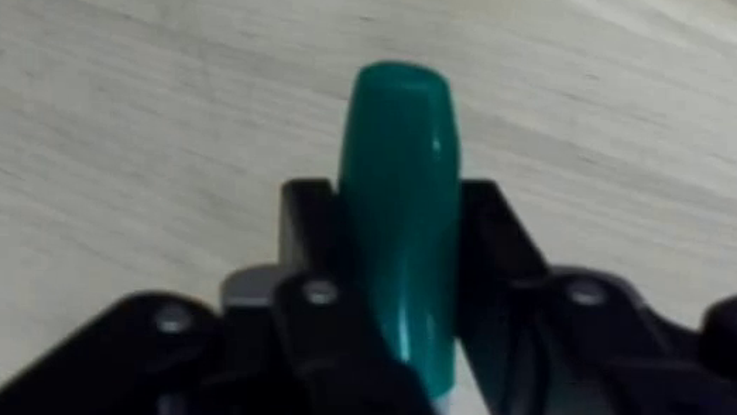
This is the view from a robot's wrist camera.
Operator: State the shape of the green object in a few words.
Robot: Long, rounded cylinder, tapering toward the top
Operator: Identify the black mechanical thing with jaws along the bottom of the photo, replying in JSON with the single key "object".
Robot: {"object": "gripper"}
Operator: Which is nearer in depth, the green cap near <404, 202> or the surface at <513, 71>?
Robot: the green cap near <404, 202>
Operator: Which sits in front relative to the camera, the surface at <732, 233> or the surface at <499, 281>?
Robot: the surface at <499, 281>
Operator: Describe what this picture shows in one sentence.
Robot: A black two-fingered gripper holds a green object that looks like a capped marker above a pale surface with a wood-like grain.
